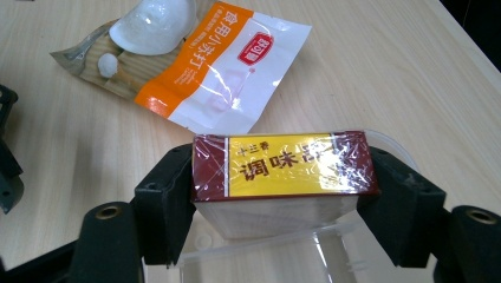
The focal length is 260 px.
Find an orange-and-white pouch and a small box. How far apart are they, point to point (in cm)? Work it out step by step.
Orange-and-white pouch: at (209, 91), depth ≈ 21.8 cm
Small box: at (279, 183), depth ≈ 7.4 cm
Difference across the image ≈ 6.9 cm
Depth difference = 21.8 - 7.4 = 14.4 cm
Total distance = sqrt(difference across the image^2 + depth difference^2) = sqrt(6.9^2 + 14.4^2) = 16.0 cm
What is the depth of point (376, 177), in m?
0.077
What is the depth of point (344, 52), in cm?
29.3
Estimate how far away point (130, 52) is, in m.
0.235
